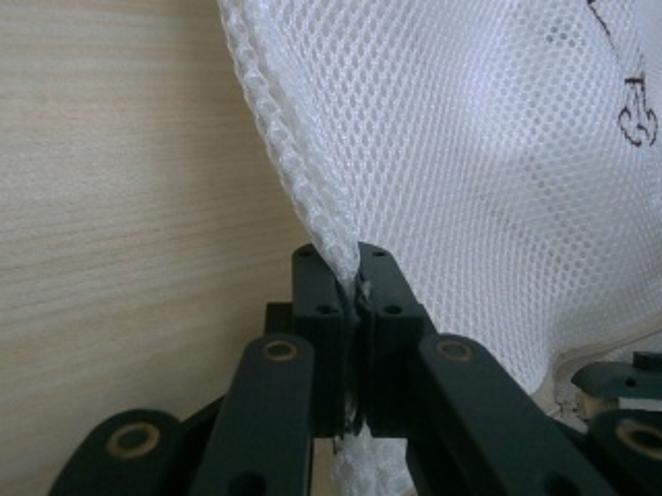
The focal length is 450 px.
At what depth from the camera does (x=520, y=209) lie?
183mm

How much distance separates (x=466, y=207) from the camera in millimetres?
170

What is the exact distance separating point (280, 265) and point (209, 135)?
42mm

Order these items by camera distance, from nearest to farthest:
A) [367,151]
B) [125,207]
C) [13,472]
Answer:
[13,472] → [125,207] → [367,151]

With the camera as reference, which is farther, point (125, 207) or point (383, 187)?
point (383, 187)

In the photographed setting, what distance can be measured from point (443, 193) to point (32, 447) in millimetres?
140

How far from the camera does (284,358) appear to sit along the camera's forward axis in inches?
2.67

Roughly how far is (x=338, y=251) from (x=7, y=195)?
72 mm

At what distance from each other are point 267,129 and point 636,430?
7.9 centimetres

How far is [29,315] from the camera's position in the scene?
9.0 centimetres

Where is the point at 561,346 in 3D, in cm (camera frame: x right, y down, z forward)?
(9.5, 4.1, 19.2)

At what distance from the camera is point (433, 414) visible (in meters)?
0.064

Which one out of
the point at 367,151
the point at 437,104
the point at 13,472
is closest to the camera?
the point at 13,472

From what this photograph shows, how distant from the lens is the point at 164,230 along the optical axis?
0.364 feet

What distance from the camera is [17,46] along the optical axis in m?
0.097

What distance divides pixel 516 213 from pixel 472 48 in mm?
67

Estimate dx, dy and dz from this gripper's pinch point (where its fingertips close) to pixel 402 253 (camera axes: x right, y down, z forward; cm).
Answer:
(2.0, -0.6, 2.9)

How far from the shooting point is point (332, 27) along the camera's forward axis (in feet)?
0.423

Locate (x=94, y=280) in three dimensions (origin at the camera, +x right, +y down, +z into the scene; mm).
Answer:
(-54, 7, 99)

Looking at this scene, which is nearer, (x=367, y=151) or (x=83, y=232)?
(x=83, y=232)

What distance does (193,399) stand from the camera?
109mm

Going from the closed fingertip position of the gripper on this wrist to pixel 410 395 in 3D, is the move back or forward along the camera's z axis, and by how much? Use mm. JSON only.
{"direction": "back", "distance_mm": 37}

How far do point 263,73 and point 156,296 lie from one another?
0.058m

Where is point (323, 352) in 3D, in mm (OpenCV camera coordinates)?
(-1, 18, 77)

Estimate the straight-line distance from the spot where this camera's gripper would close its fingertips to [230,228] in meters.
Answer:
0.034

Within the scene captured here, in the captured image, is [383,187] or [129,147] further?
[383,187]

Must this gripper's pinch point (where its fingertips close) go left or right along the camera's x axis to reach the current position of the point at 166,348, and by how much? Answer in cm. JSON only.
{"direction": "left", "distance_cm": 4.2}
